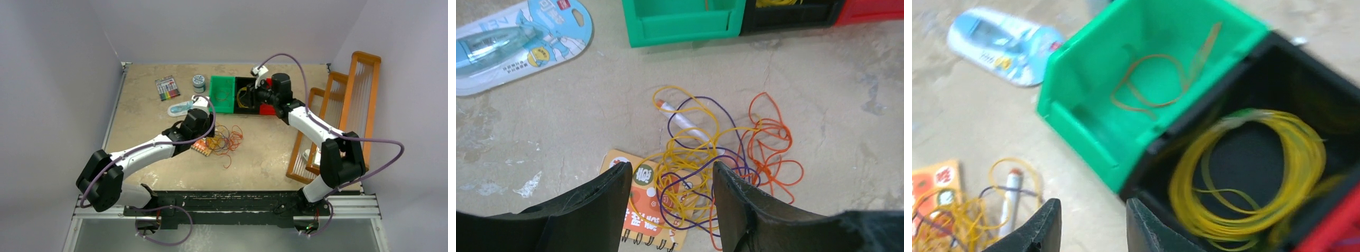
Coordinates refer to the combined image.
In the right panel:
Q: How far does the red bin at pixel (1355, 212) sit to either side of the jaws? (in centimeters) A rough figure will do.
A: 17 cm to the right.
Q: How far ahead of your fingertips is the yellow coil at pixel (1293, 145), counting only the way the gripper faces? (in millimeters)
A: 120 mm.
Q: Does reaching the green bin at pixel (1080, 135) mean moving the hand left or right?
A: Left.
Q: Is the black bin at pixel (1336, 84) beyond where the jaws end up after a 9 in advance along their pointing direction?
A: Nope.
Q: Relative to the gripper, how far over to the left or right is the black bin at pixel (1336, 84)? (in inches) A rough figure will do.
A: 7 in to the right.
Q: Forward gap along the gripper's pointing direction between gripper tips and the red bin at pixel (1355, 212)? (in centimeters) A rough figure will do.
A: 3 cm.
